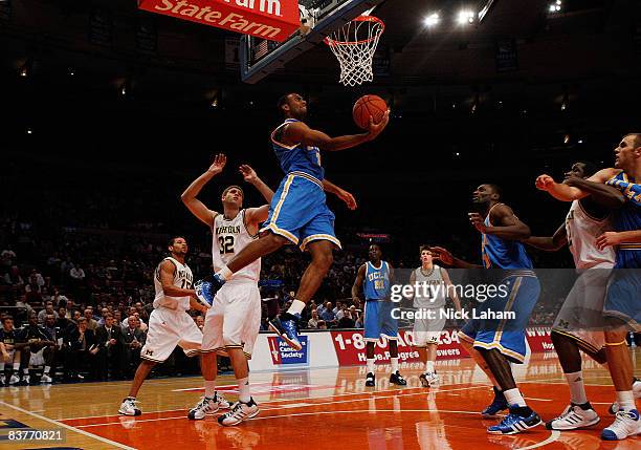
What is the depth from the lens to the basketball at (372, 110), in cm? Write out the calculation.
Opposite edges: (352, 109), (388, 109)
Real span across the view ≈ 29.5 cm
Apparent span = 388 - 352 = 36 px
Focal length ≈ 600 px
Depth = focal length · real span / apparent span = 600 · 29.5 / 36 = 491.7 cm
